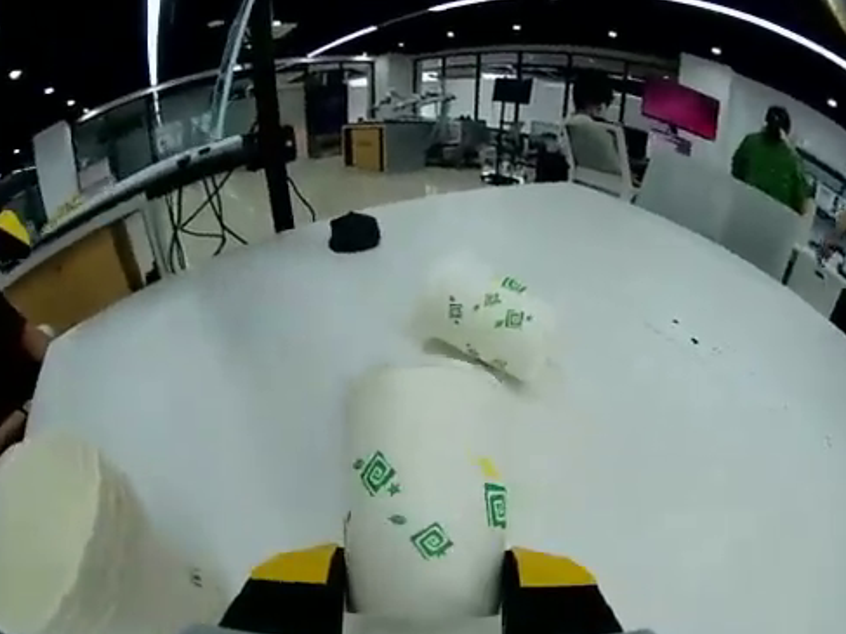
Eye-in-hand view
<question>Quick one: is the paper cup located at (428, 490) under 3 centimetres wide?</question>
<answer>No.</answer>
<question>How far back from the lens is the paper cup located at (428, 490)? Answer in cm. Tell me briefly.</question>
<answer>About 9.9 centimetres from the camera.</answer>
